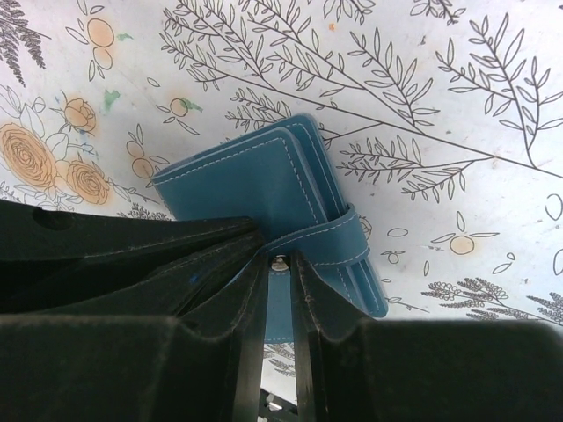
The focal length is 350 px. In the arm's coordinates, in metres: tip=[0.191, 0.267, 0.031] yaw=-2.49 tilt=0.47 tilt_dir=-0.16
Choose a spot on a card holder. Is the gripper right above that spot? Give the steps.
Card holder: at (270, 176)
Spot straight below the gripper: (279, 258)
Error right in the picture ≈ -0.004 m
Error up in the picture ≈ 0.037 m
Picture right, in the arm's axes = (cos(yaw), sin(yaw)) = (cos(-2.49), sin(-2.49)) = (-0.795, -0.606)
Picture up, in the arm's axes = (-sin(yaw), cos(yaw)) = (0.606, -0.795)
Move = error right · picture right + error up · picture up = -0.004 · (-0.795, -0.606) + 0.037 · (0.606, -0.795) = (0.026, -0.027) m
Target = tip + move = (0.191, 0.267) + (0.026, -0.027) = (0.217, 0.240) m
Distance to move = √(0.026² + (-0.027)²) = 0.037 m
Lined up (within 0.02 m)? 0.037 ≥ 0.02, so no
